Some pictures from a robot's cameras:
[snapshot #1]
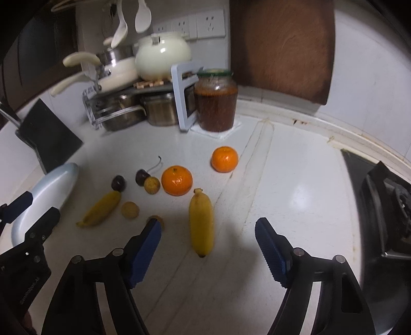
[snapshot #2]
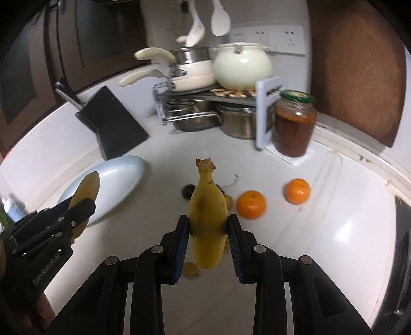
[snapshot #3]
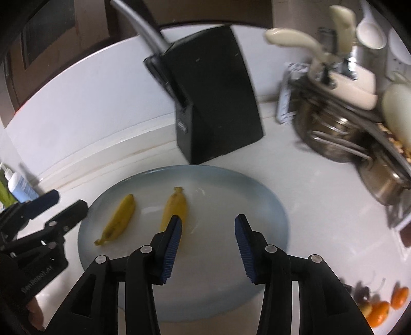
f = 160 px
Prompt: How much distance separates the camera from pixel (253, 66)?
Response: 29.5 cm

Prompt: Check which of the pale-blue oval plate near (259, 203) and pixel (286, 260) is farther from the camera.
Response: the pale-blue oval plate near (259, 203)

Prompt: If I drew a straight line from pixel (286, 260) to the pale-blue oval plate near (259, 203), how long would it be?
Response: 15.2 cm

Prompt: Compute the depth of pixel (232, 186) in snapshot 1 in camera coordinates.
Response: 25.4 cm

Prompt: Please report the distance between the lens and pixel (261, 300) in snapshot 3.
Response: 13.8 cm

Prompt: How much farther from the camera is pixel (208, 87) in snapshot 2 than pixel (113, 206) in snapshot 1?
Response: 19.0 cm

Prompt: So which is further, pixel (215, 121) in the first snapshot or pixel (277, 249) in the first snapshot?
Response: pixel (215, 121) in the first snapshot

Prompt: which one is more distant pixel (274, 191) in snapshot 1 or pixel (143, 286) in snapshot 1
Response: pixel (274, 191) in snapshot 1

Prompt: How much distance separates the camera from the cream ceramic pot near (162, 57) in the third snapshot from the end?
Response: 28.7 cm

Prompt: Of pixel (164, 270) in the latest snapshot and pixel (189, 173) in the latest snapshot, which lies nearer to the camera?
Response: pixel (164, 270) in the latest snapshot

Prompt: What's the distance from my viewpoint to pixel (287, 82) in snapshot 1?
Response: 30.9 cm

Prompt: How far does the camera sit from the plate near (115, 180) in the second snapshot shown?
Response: 36.5 cm

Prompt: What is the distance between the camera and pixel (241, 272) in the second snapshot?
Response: 6.5 cm

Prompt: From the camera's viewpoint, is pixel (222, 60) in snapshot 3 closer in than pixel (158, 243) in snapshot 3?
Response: no

